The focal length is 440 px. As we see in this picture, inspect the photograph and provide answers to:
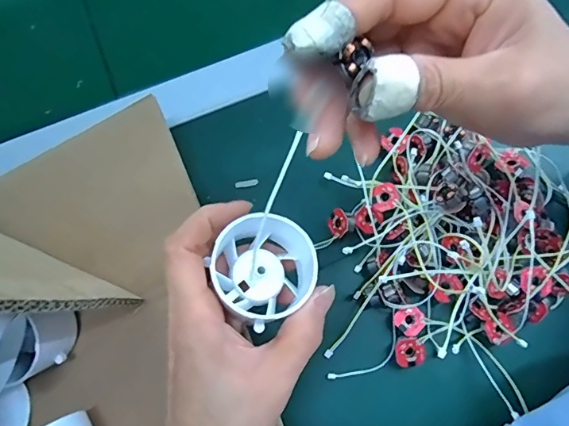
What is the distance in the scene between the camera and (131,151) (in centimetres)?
29.5

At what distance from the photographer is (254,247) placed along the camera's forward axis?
0.763 ft

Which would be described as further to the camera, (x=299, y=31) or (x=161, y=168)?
(x=161, y=168)

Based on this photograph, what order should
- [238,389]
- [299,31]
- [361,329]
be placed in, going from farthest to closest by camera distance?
[361,329] → [238,389] → [299,31]

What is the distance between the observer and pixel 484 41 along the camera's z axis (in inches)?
6.13

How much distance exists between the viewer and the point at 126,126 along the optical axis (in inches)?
11.82

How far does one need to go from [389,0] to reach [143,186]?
19.8 centimetres

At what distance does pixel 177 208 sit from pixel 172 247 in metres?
0.085

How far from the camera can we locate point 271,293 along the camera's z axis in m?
0.227

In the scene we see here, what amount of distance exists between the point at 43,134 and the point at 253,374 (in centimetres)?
26.2

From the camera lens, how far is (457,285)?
0.983 ft

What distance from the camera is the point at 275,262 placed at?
23.2 cm

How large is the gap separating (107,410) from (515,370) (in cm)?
28.4

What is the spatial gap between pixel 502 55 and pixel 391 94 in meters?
0.041

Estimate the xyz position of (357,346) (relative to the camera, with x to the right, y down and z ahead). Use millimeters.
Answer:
(50, 92, 309)

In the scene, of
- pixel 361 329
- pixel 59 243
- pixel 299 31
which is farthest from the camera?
pixel 361 329

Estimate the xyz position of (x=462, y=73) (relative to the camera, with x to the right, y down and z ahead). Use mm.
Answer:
(61, -48, 152)

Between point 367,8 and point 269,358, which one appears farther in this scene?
point 269,358

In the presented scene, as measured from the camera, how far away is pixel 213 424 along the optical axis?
186 millimetres

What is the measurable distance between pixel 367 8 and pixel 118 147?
0.681ft

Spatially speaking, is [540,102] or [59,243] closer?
[540,102]

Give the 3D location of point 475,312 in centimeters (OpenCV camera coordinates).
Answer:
(12.9, 6.7, 30.1)

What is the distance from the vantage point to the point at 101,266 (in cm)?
27.7
